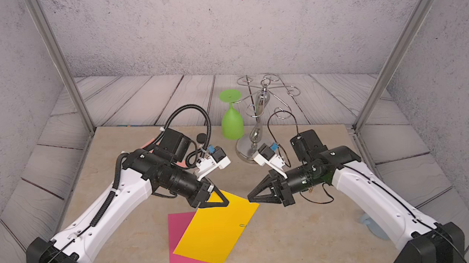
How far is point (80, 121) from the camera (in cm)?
120.3
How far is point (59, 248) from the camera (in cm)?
42.5
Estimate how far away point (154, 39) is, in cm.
97.2
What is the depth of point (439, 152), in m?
0.84
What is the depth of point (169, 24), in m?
0.93
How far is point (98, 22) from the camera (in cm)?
92.7
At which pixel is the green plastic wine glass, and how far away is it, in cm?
(232, 128), 101.6 cm
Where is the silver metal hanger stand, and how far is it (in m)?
(270, 85), 0.925 m
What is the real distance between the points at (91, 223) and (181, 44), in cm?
73.1
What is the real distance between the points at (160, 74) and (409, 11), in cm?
85.6
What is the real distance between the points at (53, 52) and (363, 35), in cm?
106.2
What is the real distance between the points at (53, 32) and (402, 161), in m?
1.28
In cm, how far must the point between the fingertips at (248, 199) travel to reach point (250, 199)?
0.8
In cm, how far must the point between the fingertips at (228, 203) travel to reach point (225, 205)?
1.0
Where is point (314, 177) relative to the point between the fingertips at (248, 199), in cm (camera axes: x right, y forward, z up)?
13.3, -8.7, 6.5
